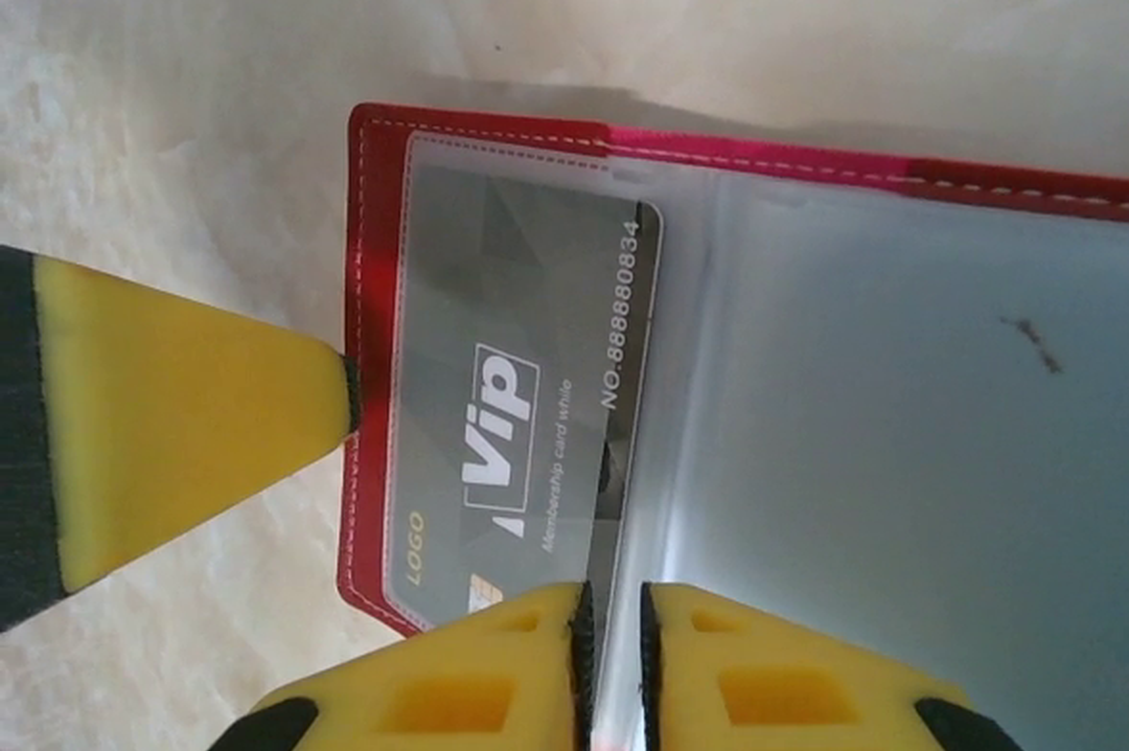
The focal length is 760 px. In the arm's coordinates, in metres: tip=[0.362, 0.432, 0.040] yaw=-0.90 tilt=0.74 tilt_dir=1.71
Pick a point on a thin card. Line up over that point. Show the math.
Thin card: at (526, 278)
Where the gripper would land: (685, 578)
Error right in the picture ≈ -0.029 m
Error up in the picture ≈ 0.041 m
Picture right, in the arm's axes = (cos(yaw), sin(yaw)) = (cos(-0.90), sin(-0.90)) = (0.622, -0.783)
Picture up, in the arm's axes = (-sin(yaw), cos(yaw)) = (0.783, 0.622)
Move = error right · picture right + error up · picture up = -0.029 · (0.622, -0.783) + 0.041 · (0.783, 0.622) = (0.014, 0.048) m
Goal = tip + move = (0.362, 0.432) + (0.014, 0.048) = (0.376, 0.480) m
Distance to move = √(0.014² + 0.048²) = 0.050 m
Lined up before the move (within 0.02 m)? 0.050 ≥ 0.02, so no
